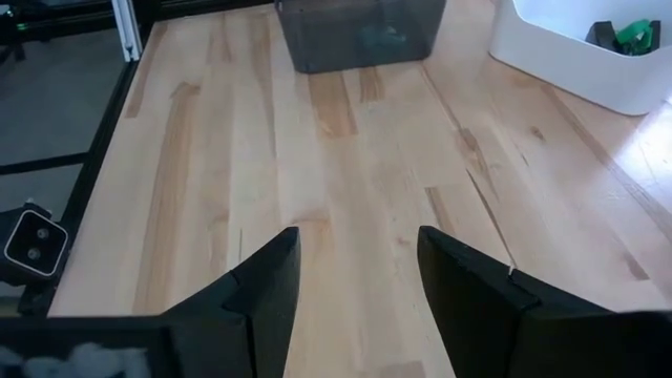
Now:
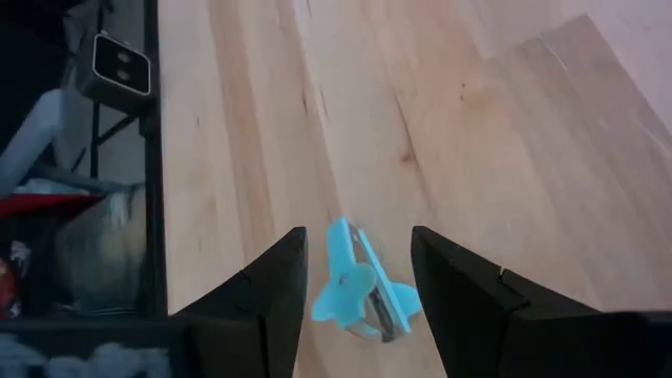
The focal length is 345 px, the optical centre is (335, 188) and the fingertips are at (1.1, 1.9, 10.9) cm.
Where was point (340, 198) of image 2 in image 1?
out of view
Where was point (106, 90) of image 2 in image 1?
[9, 271]
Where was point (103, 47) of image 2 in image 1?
[26, 224]
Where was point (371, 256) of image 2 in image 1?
out of view
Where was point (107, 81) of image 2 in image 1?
[14, 263]
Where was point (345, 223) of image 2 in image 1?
out of view
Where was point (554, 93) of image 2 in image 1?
out of view
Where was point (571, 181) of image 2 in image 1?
out of view
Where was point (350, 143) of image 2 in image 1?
out of view
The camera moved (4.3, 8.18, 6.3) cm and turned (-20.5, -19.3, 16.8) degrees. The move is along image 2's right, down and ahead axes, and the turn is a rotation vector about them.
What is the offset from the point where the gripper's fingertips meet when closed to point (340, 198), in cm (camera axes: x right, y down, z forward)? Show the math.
Match in image 1: out of view, so can't triangulate
Depth ≈ 18.2 cm
Right of the camera = (x − centre x) × depth / focal length = (340 − 335) × 18.2 / 345 = 0.3 cm
Down from the camera = (y − centre y) × depth / focal length = (198 − 188) × 18.2 / 345 = 0.5 cm
Offset = (right, down, depth) − fingertips = (0.3, 0.5, 18.2) − (1.1, 1.9, 10.9) = (-0.8, -1.4, 7.3) cm
Is that point where the fingertips would close? no
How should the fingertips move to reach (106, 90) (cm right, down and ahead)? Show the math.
Match in image 1: (9, 271)
Lens distortion: small
Corrected for the turn = (9, 271) rotated by (20.5, 19.3, -16.8) degrees = (201, 197)
Shift in y = 197 − 90 = 107 px
Pixels from centre = 197 − 188 = 9 px
Depth = (focal length × move down − pixels from centre × move ahead) / shift = (345 × 8.18 − 9 × 6.3) / 107 = (2822.1 − 56.7) / 107 = 2765.4 / 107 = 25.8 cm
Right of the camera ≈ -17.3 cm
Down from the camera ≈ -7.4 cm
Offset = (right, down, depth) − fingertips = (-17.3, -7.4, 25.8) − (1.1, 1.9, 10.9) = (-18.4, -9.3, 14.9) cm
Is that point where the fingertips would close? no
